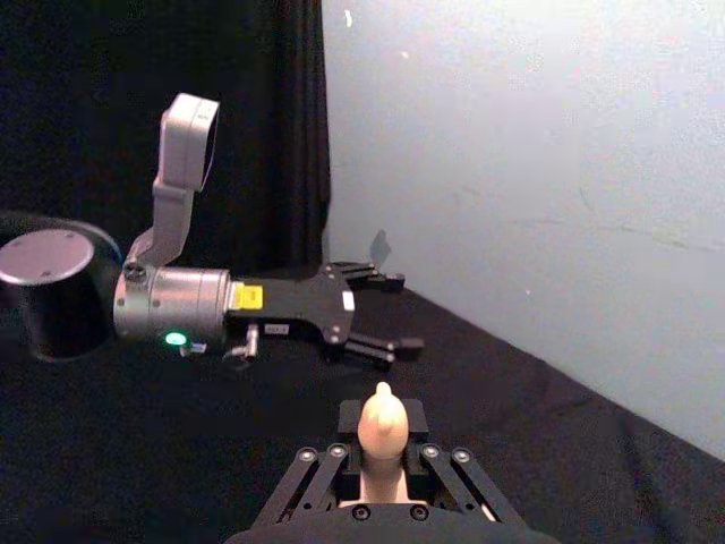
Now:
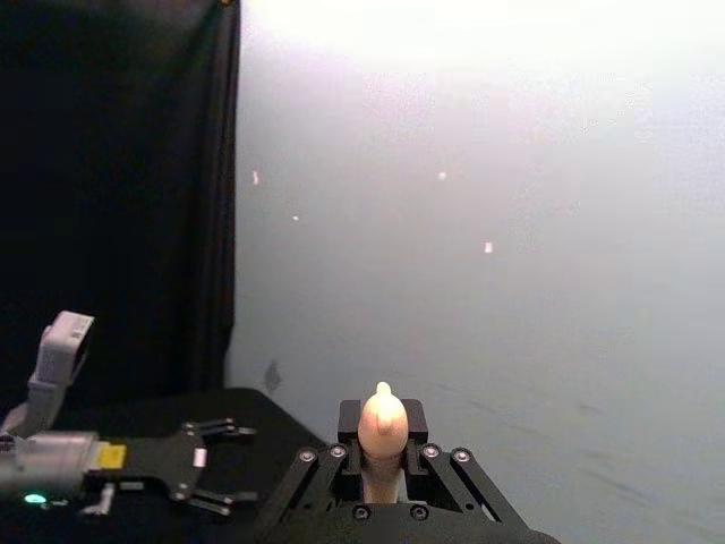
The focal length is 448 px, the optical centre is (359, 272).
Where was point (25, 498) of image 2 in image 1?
[165, 337]
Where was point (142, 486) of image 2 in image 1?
[287, 330]
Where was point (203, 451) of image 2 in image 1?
[350, 295]
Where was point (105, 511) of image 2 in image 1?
[254, 353]
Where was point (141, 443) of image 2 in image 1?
[279, 285]
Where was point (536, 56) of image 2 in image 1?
out of view
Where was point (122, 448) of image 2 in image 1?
[260, 289]
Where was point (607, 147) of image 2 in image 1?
out of view
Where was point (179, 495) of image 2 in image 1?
[334, 338]
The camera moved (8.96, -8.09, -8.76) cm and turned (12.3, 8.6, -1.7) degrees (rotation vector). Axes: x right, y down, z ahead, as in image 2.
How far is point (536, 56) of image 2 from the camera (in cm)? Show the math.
In image 1: out of view, so can't triangulate
Depth: about 46.1 cm
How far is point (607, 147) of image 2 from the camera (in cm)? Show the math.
In image 1: out of view, so can't triangulate
Depth: about 40.7 cm
